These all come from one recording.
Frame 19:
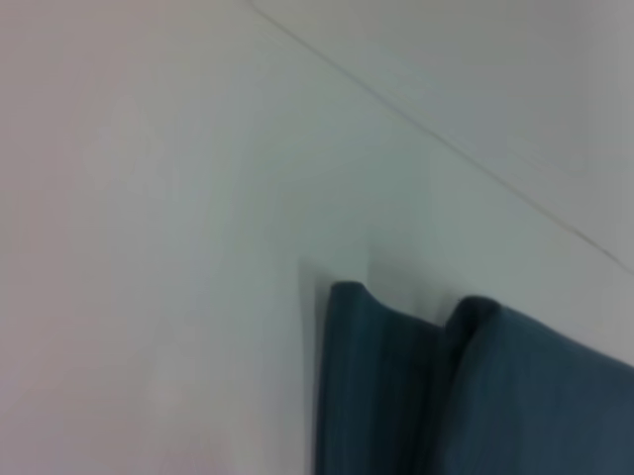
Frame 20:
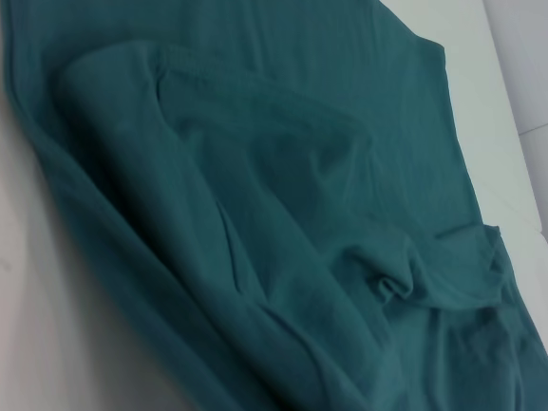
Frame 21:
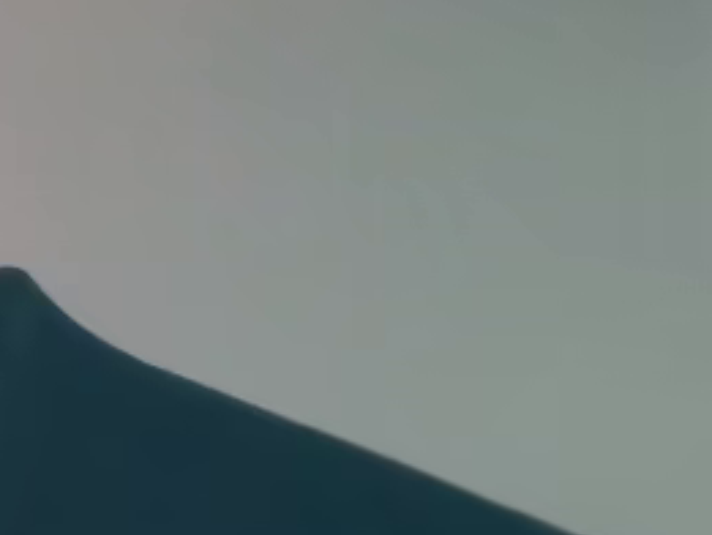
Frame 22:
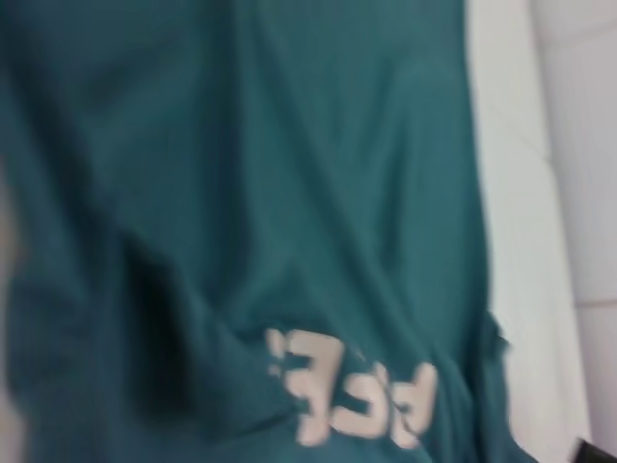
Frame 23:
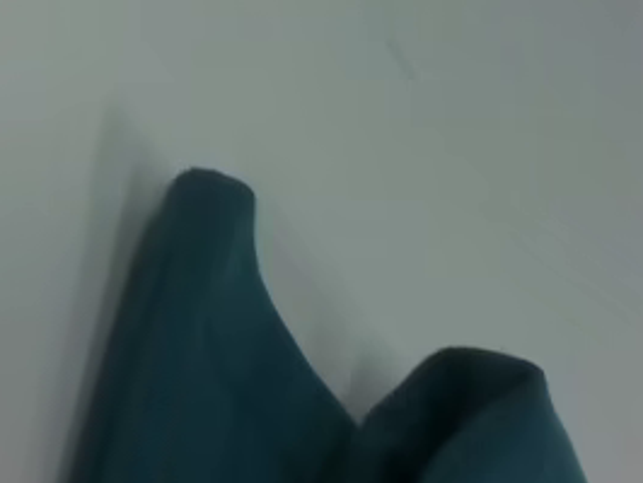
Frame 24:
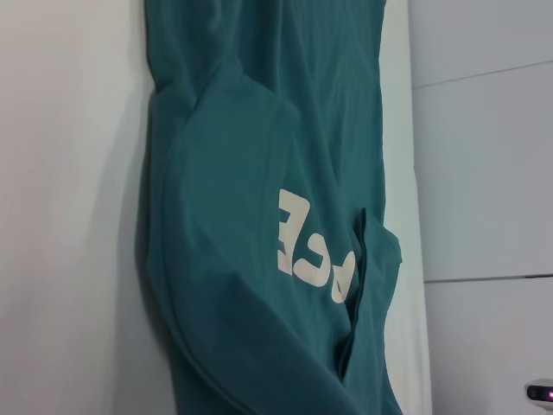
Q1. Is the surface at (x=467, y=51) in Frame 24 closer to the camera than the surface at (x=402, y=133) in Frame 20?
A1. no

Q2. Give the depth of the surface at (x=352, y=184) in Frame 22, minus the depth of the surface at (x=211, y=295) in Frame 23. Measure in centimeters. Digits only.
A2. 13.0

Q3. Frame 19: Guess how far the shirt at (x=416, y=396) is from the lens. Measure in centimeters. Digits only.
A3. 25.3

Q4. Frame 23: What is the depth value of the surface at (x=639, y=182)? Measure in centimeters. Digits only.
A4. 57.3

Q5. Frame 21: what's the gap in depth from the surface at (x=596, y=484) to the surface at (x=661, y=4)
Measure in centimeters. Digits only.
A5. 27.0

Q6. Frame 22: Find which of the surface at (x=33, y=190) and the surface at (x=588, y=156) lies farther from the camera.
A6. surface at (x=588, y=156)

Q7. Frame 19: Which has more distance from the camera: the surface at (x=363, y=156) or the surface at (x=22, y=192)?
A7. surface at (x=363, y=156)

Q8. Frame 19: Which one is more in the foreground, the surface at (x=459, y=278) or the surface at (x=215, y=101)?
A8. surface at (x=215, y=101)

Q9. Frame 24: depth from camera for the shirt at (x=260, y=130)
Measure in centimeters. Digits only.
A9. 27.9

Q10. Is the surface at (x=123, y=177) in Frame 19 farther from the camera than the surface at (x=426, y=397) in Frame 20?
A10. no

